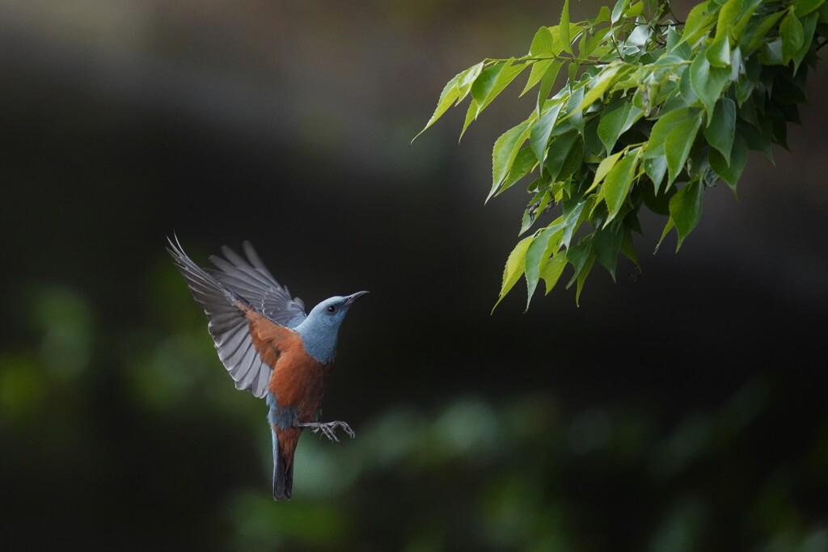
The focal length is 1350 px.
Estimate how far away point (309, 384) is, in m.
1.307
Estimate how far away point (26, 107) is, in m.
1.320
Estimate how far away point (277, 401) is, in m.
1.312
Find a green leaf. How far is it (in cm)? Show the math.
Location: (541, 255)
Edges: (525, 307), (559, 217)
Apparent size = sqrt((559 - 525)^2 + (307 - 217)^2) = 96 px
Real size: about 7.0 cm
Depth = focal length * real size / apparent size = 1350 * 7.0 / 96 = 98.4 cm
